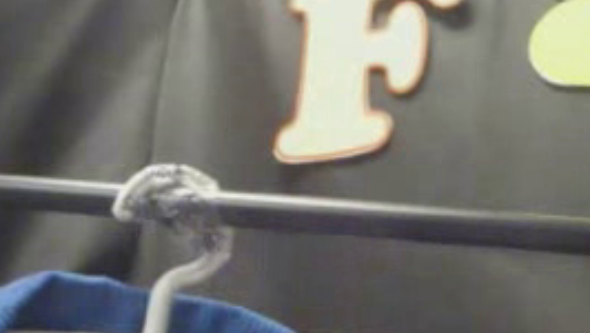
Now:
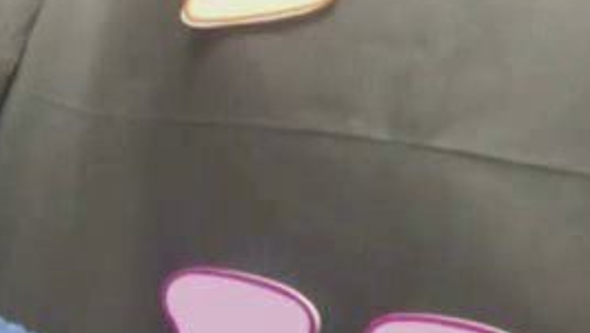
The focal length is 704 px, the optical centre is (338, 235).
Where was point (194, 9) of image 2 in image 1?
[283, 149]
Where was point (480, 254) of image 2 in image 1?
[511, 314]
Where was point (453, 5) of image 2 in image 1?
[473, 138]
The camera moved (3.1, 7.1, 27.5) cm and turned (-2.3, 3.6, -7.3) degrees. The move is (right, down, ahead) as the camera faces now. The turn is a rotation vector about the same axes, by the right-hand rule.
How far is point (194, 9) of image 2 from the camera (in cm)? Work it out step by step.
In image 1: (283, 149)
Lens distortion: too large to triangulate
Depth by eye ≈ 66.9 cm
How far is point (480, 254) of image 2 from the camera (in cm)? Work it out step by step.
In image 1: (511, 314)
Lens distortion: too large to triangulate
Depth by eye ≈ 46.5 cm
